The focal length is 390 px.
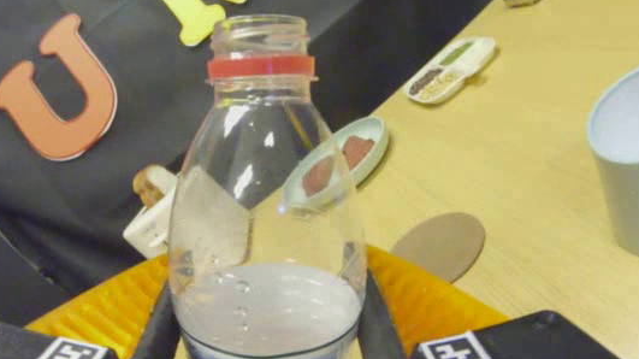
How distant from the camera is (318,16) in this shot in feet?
2.507

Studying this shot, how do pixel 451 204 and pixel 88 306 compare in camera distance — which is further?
pixel 451 204

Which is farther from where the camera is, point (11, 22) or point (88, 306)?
point (11, 22)

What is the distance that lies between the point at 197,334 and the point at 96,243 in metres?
0.907

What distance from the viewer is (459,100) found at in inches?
22.61

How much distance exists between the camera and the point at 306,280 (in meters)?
0.101

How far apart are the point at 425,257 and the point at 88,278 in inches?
35.08

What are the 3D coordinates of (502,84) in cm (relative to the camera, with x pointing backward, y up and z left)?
(-51.0, 13.9, -26.7)

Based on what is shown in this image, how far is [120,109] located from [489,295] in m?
0.797

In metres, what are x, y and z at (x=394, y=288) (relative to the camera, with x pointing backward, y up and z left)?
(-0.121, -0.041, -0.024)

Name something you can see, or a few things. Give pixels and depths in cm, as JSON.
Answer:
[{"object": "uncapped bottle", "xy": [265, 228], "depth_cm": 9.8}]

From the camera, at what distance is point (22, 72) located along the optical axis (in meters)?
0.712

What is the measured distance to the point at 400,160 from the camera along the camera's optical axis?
0.551 m

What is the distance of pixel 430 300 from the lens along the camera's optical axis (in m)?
0.112

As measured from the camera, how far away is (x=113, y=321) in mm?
96

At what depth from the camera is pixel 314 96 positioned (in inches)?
31.68

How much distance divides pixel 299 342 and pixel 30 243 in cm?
103.0
